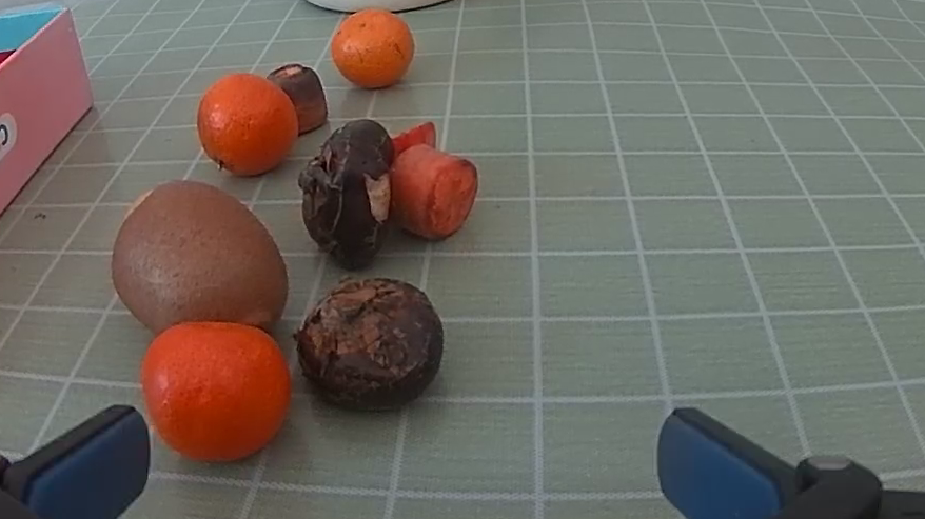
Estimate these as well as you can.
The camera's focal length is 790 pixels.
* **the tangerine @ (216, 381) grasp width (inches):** 1.5
